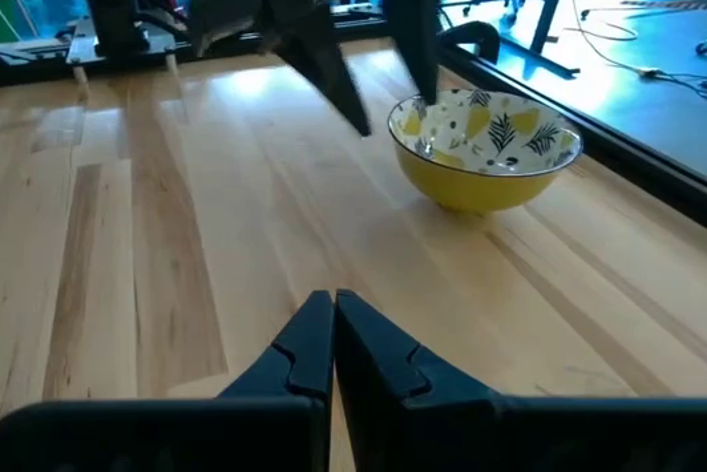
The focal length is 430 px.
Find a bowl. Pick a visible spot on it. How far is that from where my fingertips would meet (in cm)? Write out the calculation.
Where the fingertips would meet: at (335, 310), depth ≈ 10.9 cm
Bowl: at (487, 144), depth ≈ 32.8 cm
Forward = object depth - fingertip depth = 32.8 - 10.9 = 21.9 cm
Right of the fingertips ≈ 13.7 cm
Down from the fingertips ≈ -8.9 cm
Distance = √(forward² + right² + down²) = √(21.9² + 13.7² + (-8.9)²) = 27.3 cm
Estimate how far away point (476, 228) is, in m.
0.291
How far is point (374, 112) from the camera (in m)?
0.426
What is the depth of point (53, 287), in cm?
26.0
